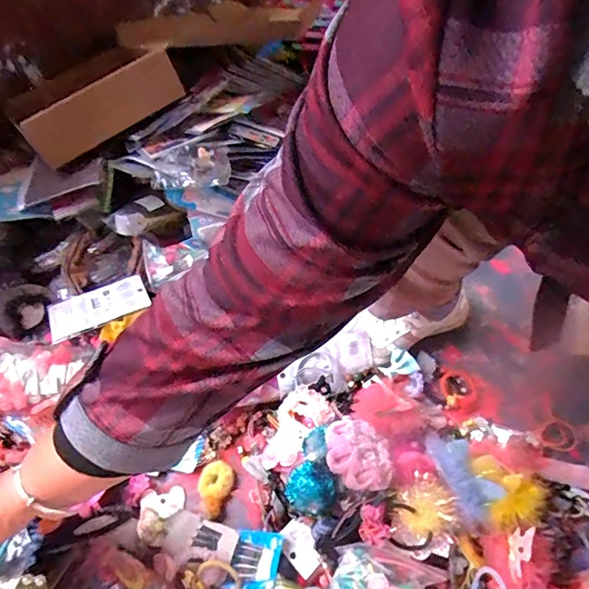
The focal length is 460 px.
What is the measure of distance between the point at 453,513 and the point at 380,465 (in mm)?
88

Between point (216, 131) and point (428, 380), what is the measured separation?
0.559 meters

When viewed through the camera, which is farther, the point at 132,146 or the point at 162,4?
the point at 162,4

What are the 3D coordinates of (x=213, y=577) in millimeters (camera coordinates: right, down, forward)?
(-94, 329, 530)

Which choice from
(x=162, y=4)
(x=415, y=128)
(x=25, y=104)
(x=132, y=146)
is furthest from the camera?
(x=162, y=4)

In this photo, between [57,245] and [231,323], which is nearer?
[231,323]

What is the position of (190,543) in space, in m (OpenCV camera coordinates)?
(-0.129, 0.308, 0.564)

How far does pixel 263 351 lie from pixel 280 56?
967 millimetres

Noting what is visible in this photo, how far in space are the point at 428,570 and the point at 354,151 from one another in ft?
1.541

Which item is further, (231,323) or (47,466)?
(47,466)

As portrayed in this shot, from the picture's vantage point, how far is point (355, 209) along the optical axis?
0.223 meters

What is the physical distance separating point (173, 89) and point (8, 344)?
1023 mm

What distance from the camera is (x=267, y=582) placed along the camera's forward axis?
51.2cm

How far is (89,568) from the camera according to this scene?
50.5cm

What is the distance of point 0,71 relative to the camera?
98.5 cm

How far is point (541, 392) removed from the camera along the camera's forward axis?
0.663 m

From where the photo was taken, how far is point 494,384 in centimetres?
66.9

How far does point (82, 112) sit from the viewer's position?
1.174 meters

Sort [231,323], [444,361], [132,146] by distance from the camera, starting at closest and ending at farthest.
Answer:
[231,323] → [444,361] → [132,146]

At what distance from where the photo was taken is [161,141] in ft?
2.638

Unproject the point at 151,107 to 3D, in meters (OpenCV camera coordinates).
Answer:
(-0.437, -0.572, 1.399)

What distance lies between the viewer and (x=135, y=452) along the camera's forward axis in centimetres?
33.1
